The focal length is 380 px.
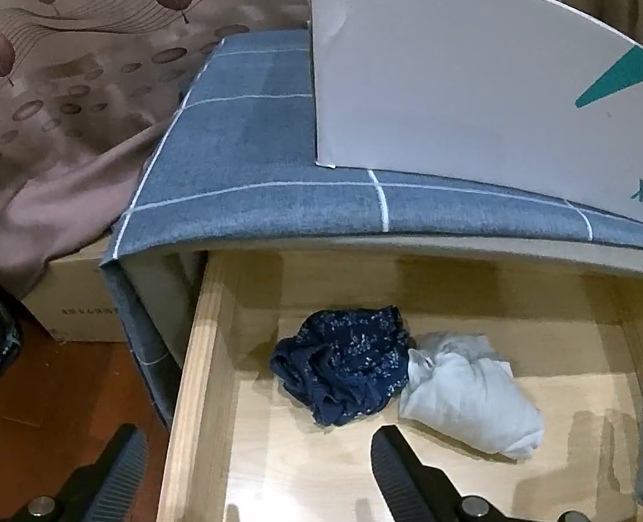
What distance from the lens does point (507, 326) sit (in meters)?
0.31

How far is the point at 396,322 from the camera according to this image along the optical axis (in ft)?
0.87

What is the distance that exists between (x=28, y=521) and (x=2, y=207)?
68.3 centimetres

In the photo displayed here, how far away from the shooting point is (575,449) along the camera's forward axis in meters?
0.23

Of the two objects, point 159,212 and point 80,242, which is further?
point 80,242

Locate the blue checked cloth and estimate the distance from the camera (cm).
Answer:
(264, 156), 21.3 cm

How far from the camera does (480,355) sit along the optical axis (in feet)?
0.84

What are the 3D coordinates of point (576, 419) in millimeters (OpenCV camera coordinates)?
(225, 119, 252)

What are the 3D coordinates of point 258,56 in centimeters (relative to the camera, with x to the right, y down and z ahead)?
(-5.4, -20.8, 34.2)

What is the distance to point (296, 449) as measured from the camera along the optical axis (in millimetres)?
234

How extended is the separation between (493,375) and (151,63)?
521mm

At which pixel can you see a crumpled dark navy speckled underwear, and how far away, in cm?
[342, 369], 24.8 cm

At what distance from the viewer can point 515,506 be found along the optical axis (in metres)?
0.21

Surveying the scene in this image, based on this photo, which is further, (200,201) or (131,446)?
(200,201)

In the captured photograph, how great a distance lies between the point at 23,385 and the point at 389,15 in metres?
0.82

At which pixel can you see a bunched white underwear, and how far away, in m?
(473,395), 0.225 m

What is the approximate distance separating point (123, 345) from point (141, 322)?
51.1 cm

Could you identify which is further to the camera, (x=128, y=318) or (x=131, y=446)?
(x=128, y=318)

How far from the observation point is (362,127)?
187 millimetres

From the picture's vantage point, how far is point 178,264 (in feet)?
0.73
